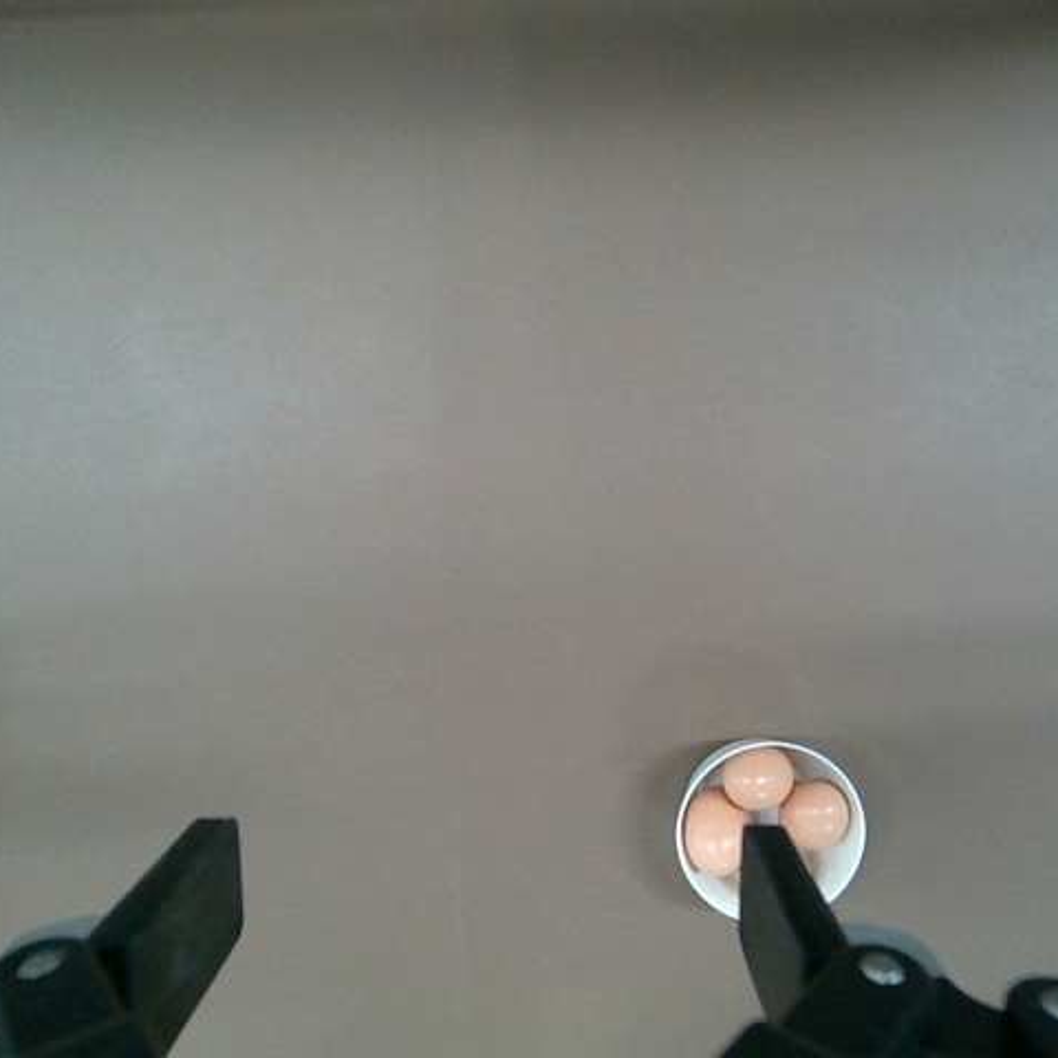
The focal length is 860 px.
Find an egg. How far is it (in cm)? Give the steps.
Position in the image: (713, 827)
Edge pixels: (708, 874), (719, 786)
Apparent size = sqrt((719 - 708)^2 + (874 - 786)^2) = 89 px
Actual size ≈ 5.3 cm
Depth = focal length * actual size / apparent size = 860 * 5.3 / 89 = 51.2 cm
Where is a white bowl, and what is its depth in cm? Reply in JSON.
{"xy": [836, 865], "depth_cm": 53.7}
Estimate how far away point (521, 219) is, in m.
0.547
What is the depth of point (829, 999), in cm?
9.9
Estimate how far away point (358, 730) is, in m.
0.576
